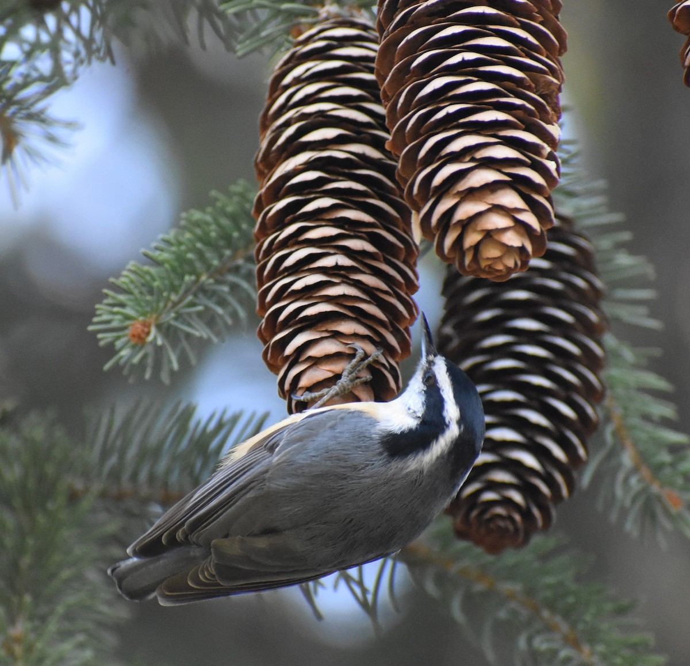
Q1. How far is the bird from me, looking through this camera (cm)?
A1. 30.0

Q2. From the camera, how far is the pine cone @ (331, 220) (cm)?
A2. 28.9

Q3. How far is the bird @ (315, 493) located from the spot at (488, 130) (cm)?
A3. 10.5

